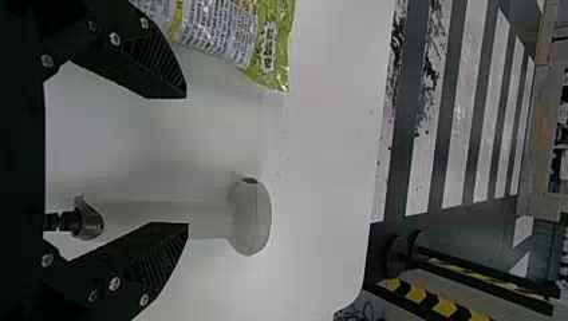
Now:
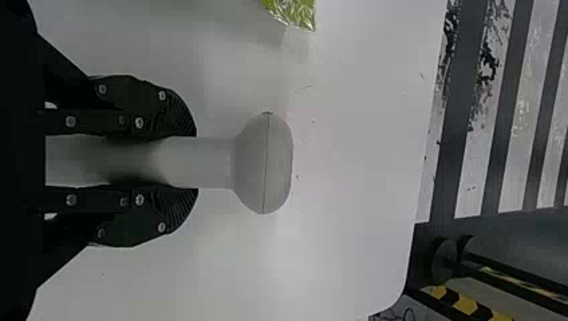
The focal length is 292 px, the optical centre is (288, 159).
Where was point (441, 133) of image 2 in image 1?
[392, 139]
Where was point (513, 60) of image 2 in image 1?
[450, 73]
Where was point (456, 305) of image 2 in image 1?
[408, 295]
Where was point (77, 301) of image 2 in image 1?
out of view
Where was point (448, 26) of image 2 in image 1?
[394, 42]
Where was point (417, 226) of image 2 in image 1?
[372, 226]
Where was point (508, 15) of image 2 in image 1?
[444, 33]
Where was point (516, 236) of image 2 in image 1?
[457, 228]
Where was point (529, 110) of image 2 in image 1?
[465, 116]
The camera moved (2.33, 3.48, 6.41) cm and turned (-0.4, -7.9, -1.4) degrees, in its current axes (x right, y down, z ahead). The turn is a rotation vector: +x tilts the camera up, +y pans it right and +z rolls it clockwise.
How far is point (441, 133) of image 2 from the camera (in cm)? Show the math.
Match in image 1: (392, 139)
Lens distortion: small
With the camera's turn undone = (392, 139) rotated by (0.4, 7.9, 1.4) degrees = (441, 139)
Disparity in y = 139 − 133 = 6 px, too small to triangulate
Estimated depth ≈ 180.6 cm
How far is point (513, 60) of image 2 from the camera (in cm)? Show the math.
Match in image 1: (450, 73)
Lens distortion: small
With the camera's turn undone = (450, 73) rotated by (0.4, 7.9, 1.4) degrees = (510, 67)
Disparity in y = 67 − 60 = 7 px, too small to triangulate
Estimated depth ≈ 225.4 cm
